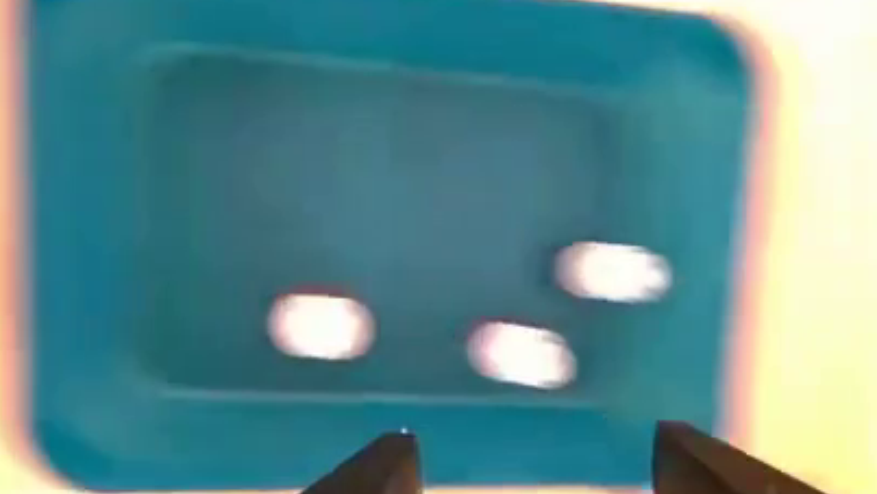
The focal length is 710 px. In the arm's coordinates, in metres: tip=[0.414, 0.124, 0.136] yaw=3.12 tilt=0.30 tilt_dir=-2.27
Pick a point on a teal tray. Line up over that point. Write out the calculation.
Teal tray: at (77, 192)
Where the gripper would land: (427, 332)
Error right in the picture ≈ -0.106 m
Error up in the picture ≈ 0.046 m
Picture right, in the arm's axes = (cos(yaw), sin(yaw)) = (cos(3.12), sin(3.12)) = (-1.000, 0.022)
Picture up, in the arm's axes = (-sin(yaw), cos(yaw)) = (-0.022, -1.000)
Move = error right × picture right + error up × picture up = -0.106 × (-1.000, 0.022) + 0.046 × (-0.022, -1.000) = (0.105, -0.048) m
New position = tip + move = (0.414, 0.124) + (0.105, -0.048) = (0.519, 0.076) m
Length of the move = √(0.105² + (-0.048)²) = 0.115 m
Lined up before moving (within 0.02 m)? 0.115 ≥ 0.02, so no
